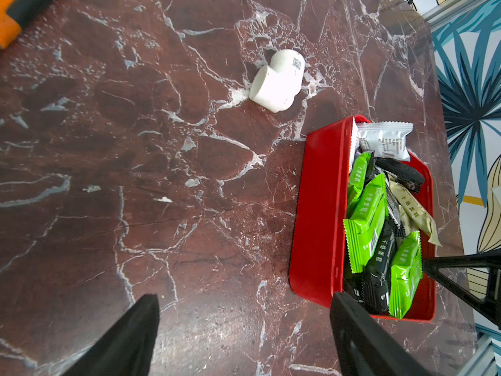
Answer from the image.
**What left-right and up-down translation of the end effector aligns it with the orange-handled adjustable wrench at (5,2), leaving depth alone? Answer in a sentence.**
The in-plane displacement between the gripper axis and the orange-handled adjustable wrench at (5,2) amounts to 14.4 centimeters left and 11.5 centimeters up.

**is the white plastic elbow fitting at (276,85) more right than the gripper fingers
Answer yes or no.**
Yes.

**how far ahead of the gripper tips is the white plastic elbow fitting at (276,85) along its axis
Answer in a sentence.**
For the fingertips to be even with the white plastic elbow fitting at (276,85), the arm must advance 16.7 centimeters.

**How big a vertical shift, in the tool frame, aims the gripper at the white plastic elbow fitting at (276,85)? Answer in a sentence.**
Relative to where the jaws point in the wrist view, the white plastic elbow fitting at (276,85) is 6.4 centimeters up.

